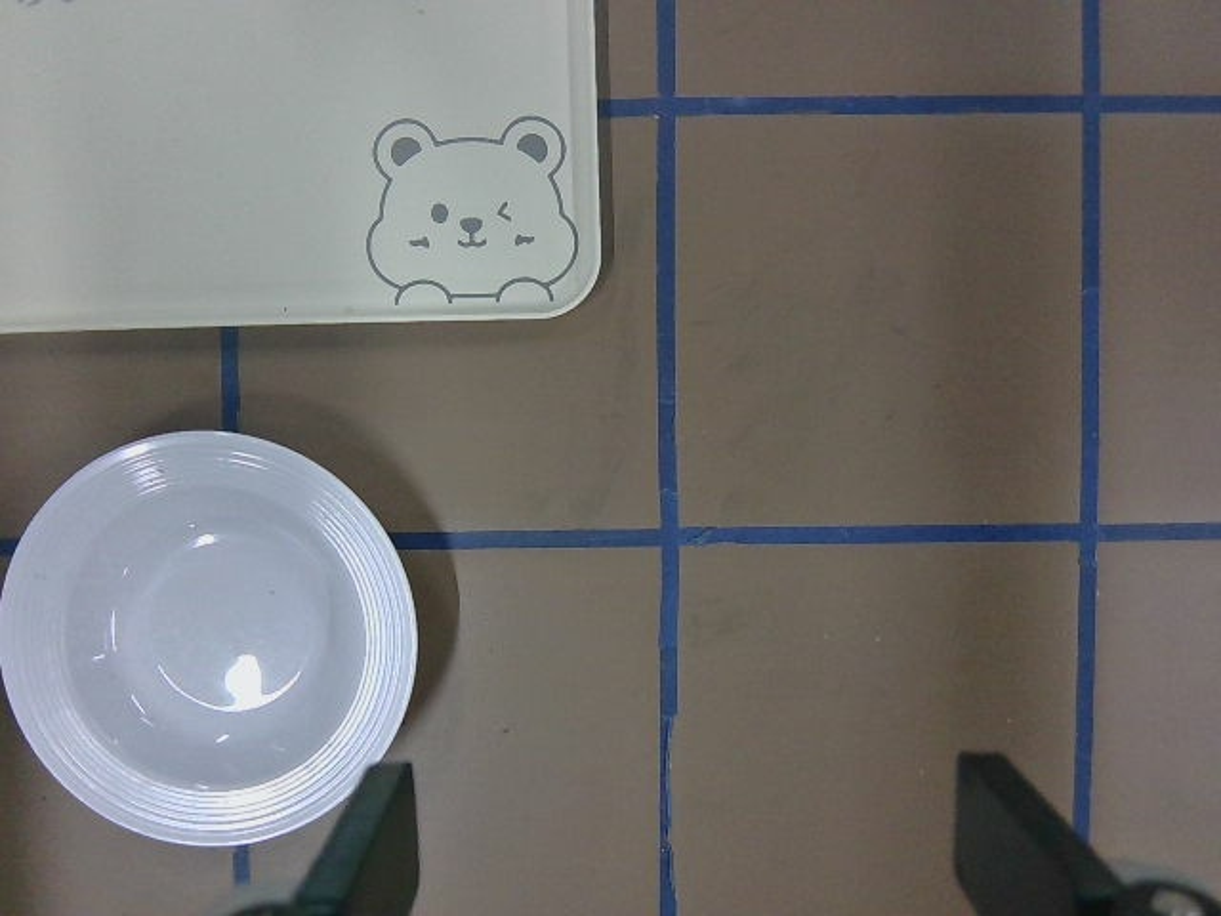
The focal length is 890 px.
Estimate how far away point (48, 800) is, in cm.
50.5
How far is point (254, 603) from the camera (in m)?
0.494
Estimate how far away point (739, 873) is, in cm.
50.8
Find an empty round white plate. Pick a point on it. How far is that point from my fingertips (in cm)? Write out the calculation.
Where the fingertips would meet: pixel (679, 777), depth ≈ 16.0 cm
Empty round white plate: pixel (201, 638), depth ≈ 49.5 cm
Forward = object depth - fingertip depth = 49.5 - 16.0 = 33.5 cm
Right of the fingertips ≈ -24.2 cm
Down from the fingertips ≈ 4.3 cm
Straight-line distance = √(forward² + right² + down²) = √(33.5² + (-24.2)² + 4.3²) = 41.5 cm
